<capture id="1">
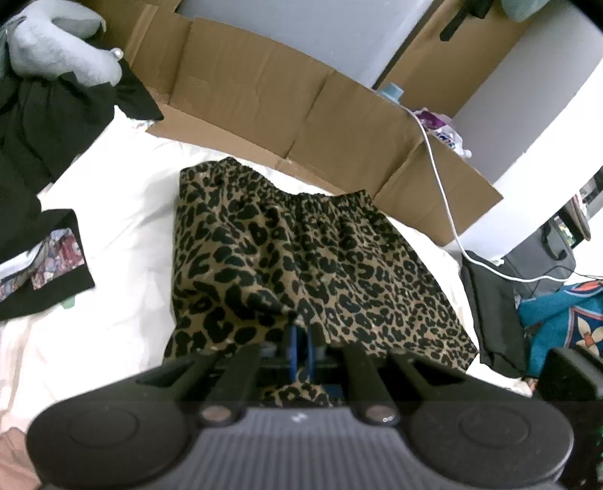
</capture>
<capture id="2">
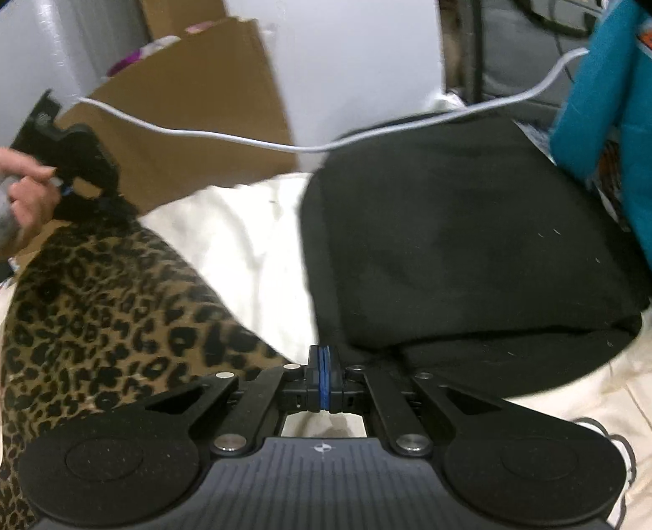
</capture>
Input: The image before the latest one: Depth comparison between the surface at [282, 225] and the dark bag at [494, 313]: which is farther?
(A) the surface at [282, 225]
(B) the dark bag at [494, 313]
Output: (B)
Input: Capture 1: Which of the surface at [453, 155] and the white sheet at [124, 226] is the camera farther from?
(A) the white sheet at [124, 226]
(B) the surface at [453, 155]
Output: (B)
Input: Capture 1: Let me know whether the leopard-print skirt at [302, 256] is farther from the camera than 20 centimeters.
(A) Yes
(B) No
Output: (A)
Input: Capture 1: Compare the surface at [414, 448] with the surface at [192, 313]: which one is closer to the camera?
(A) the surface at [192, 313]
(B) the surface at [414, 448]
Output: (B)
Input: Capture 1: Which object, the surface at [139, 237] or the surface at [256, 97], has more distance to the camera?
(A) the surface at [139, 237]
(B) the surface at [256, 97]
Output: (B)
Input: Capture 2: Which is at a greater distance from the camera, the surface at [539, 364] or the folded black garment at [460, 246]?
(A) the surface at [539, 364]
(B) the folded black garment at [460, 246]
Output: (B)
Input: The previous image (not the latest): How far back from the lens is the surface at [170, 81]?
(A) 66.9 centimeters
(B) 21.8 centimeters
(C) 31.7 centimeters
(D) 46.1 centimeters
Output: (D)
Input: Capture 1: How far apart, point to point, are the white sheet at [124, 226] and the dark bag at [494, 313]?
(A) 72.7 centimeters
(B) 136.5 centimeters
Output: (A)
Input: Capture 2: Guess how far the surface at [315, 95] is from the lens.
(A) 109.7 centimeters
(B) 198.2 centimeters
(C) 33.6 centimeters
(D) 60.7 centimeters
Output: (C)
